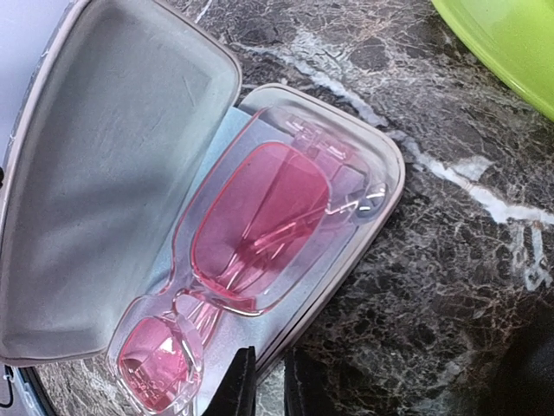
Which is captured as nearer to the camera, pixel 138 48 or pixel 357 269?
pixel 138 48

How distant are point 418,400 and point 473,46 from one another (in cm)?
11.9

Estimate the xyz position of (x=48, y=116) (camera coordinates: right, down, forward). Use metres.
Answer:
(-0.061, -0.025, 0.064)

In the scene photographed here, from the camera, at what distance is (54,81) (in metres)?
0.06

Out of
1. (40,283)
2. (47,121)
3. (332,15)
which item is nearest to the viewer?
(47,121)

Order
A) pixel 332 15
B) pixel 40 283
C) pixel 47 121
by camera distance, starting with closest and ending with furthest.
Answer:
pixel 47 121
pixel 40 283
pixel 332 15

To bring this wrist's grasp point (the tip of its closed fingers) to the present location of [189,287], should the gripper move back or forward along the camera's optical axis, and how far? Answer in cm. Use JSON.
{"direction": "forward", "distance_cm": 2.0}

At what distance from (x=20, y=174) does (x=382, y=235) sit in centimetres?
11.6

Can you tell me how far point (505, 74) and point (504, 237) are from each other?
51mm

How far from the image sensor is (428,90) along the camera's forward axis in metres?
0.09

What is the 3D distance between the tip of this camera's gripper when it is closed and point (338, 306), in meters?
0.03

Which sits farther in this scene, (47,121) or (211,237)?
(211,237)

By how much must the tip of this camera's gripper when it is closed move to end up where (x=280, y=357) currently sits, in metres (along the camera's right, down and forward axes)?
(0.004, 0.000, 0.002)

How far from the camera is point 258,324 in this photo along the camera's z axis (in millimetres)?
103

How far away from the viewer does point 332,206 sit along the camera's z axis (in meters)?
0.10

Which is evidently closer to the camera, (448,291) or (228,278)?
(448,291)

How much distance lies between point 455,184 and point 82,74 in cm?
11.9

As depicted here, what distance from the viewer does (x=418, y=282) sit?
0.286 ft

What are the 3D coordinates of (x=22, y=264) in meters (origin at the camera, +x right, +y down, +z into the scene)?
(-0.085, 0.019, 0.077)

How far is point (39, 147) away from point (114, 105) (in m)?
0.03

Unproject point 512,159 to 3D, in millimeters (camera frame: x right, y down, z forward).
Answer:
(82, -17, 76)

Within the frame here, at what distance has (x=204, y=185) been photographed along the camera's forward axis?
0.382 feet

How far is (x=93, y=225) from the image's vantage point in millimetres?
93

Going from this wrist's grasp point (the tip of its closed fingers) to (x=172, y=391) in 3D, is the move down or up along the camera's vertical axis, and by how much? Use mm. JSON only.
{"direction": "down", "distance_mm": 25}

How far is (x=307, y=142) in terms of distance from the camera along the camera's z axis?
10.4 cm

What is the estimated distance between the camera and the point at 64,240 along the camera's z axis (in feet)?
0.28

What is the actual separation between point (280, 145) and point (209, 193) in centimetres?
3.3
